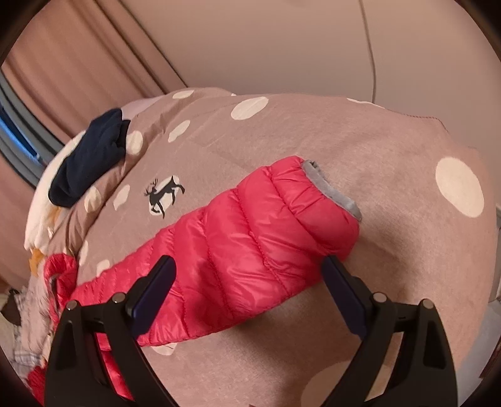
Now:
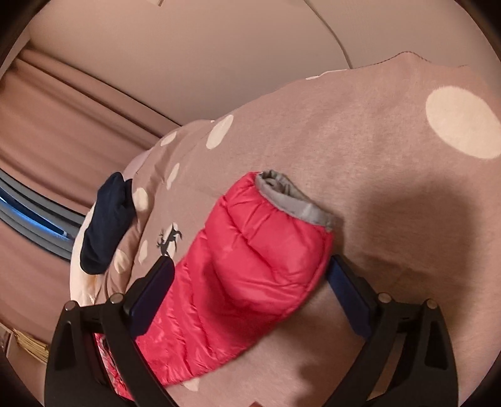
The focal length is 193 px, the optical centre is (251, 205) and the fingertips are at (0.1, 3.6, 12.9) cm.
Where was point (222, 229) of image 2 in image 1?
[264, 196]
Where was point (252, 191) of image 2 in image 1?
[301, 173]
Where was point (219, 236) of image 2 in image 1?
[259, 201]
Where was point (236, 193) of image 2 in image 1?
[286, 170]
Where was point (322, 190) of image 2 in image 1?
[350, 192]
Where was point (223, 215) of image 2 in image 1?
[266, 184]
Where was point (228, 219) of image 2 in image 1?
[273, 190]
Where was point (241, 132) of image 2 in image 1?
[277, 117]
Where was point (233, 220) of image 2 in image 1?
[279, 192]
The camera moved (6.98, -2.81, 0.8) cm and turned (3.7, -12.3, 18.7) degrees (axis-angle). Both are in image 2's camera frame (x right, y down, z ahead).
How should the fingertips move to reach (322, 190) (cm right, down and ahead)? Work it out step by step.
In image 1: (350, 192)
Lens distortion: too large to triangulate
Depth ~ 14.3 cm
Right of the camera ~ 5.6 cm
Down from the camera ~ -1.1 cm
From the fingertips = (right, down, depth) - fingertips = (5.6, -1.1, 14.3) - (0.1, 3.6, 12.9) = (5.5, -4.7, 1.4) cm
Is that point where the fingertips would close? no
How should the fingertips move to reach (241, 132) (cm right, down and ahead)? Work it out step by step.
In image 1: (277, 117)
Lens distortion: small
With the camera's turn undone = (277, 117) rotated by (-3.7, 12.3, -18.7) degrees = (290, 118)
Parallax in x = 290 - 241 = 49 px
Pixels from centre = 290 - 251 = 39 px
Depth = (focal length * move right - pixels from centre * move ahead) / parallax = (193 * 6.98 - 39 * 0.8) / 49 = (1347.14 - 31.2) / 49 = 1315.94 / 49 = 26.9 cm
Right of the camera ~ -1.4 cm
Down from the camera ~ -10.7 cm
From the fingertips = (right, down, depth) - fingertips = (-1.4, -10.7, 26.9) - (0.1, 3.6, 12.9) = (-1.5, -14.3, 14.0) cm
Is that point where the fingertips would close? no
